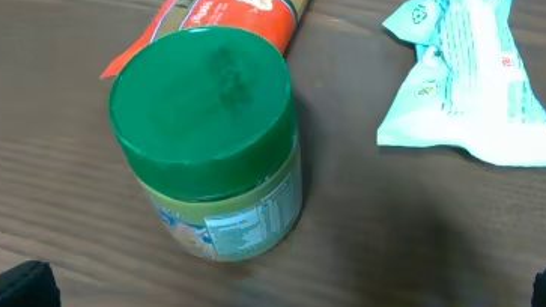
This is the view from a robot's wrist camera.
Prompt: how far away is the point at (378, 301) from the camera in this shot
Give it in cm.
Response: 20.7 centimetres

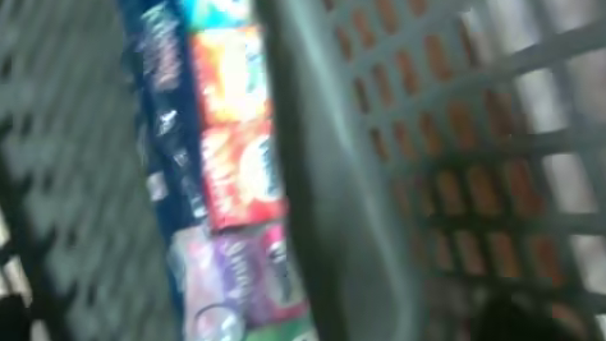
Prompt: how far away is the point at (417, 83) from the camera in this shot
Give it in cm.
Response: 24.2 centimetres

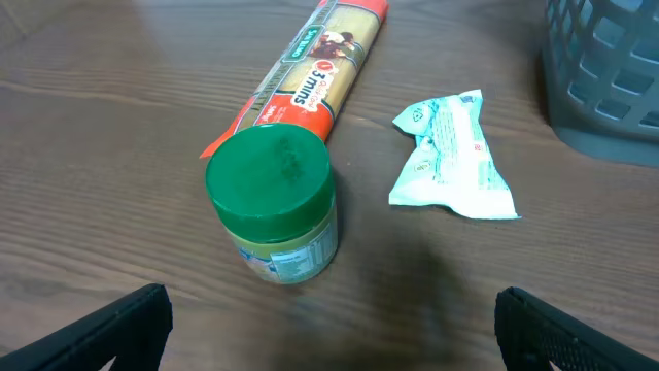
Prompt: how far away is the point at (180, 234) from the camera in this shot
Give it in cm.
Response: 24.7 centimetres

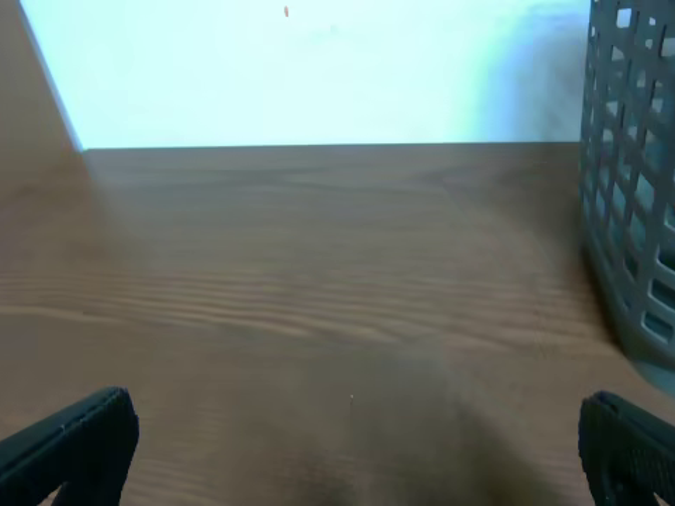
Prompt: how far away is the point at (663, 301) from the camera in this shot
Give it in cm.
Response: 22.8 centimetres

